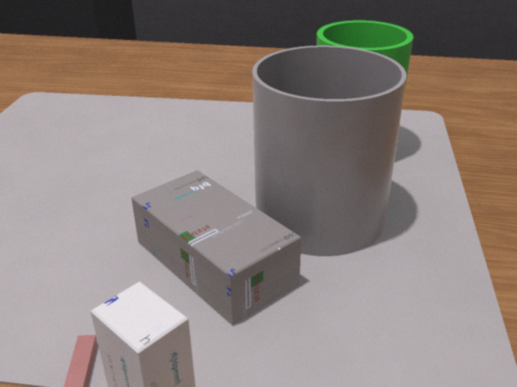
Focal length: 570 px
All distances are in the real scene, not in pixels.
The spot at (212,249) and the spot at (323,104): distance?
9.7 cm
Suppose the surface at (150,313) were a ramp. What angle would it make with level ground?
0 degrees
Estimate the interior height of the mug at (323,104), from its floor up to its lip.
10.2 cm
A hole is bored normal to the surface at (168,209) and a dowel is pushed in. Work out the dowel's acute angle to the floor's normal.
0 degrees
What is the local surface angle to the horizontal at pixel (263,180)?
89 degrees
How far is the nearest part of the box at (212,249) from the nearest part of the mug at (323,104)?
1.5 cm
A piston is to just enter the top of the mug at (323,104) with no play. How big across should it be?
8.4 cm
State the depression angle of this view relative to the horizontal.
33 degrees
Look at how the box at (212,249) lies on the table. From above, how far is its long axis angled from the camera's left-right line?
49 degrees
